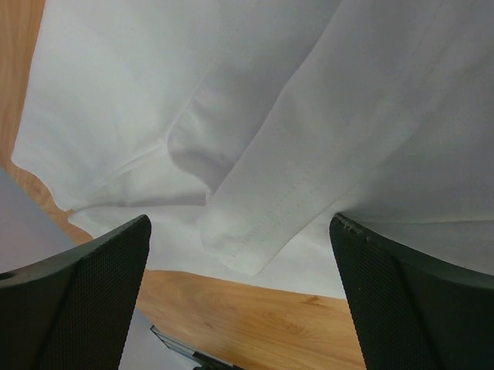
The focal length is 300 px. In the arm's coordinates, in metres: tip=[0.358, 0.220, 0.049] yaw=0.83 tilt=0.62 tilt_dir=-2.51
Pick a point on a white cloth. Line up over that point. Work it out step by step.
White cloth: at (151, 96)
Where the gripper would land: (251, 213)
Error right in the image ≈ -0.088 m
Error up in the image ≈ 0.031 m
Image right, in the arm's axes = (cos(yaw), sin(yaw)) = (cos(0.83), sin(0.83)) = (0.675, 0.738)
Image up, in the arm's axes = (-sin(yaw), cos(yaw)) = (-0.738, 0.675)
Move = error right × image right + error up × image up = -0.088 × (0.675, 0.738) + 0.031 × (-0.738, 0.675) = (-0.082, -0.044) m
Target = tip + move = (0.358, 0.220) + (-0.082, -0.044) = (0.276, 0.176) m
Length of the move = √((-0.082)² + (-0.044)²) = 0.093 m
Lined up already (within 0.02 m)? 0.093 ≥ 0.02, so no
